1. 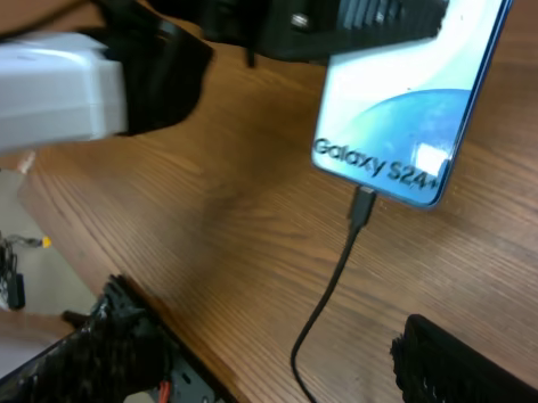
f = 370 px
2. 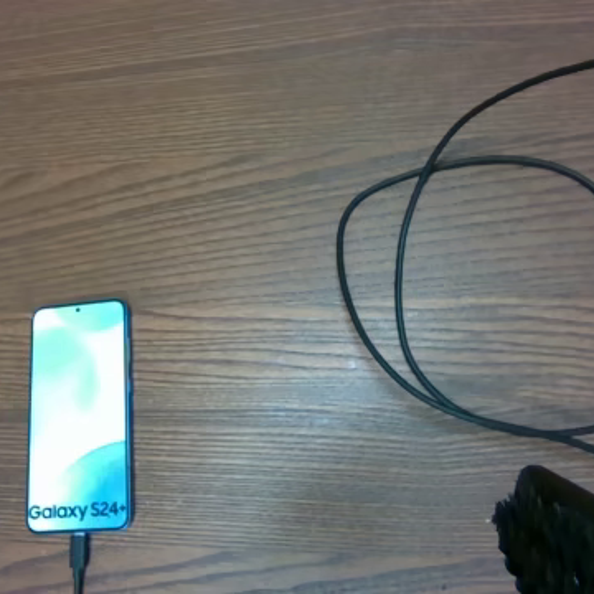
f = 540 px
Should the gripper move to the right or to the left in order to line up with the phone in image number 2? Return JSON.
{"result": "left"}
